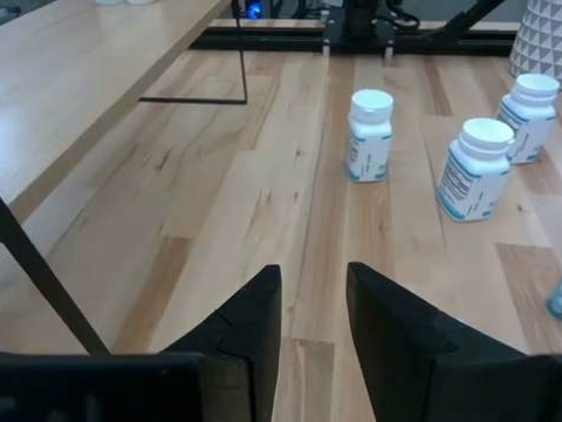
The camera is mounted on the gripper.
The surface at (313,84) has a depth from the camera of 58.6 centimeters.
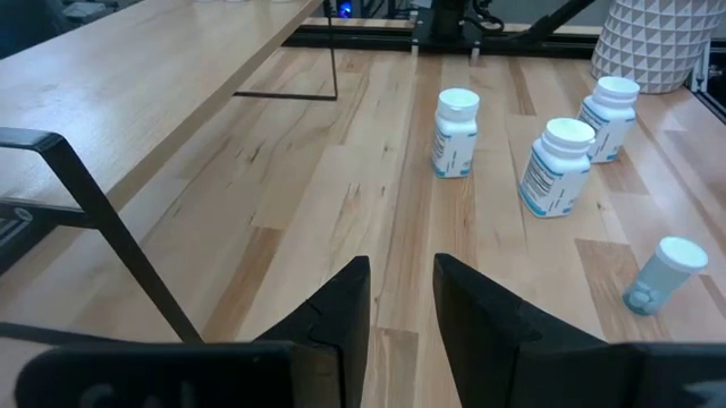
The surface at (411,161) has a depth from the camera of 42.8 centimeters.
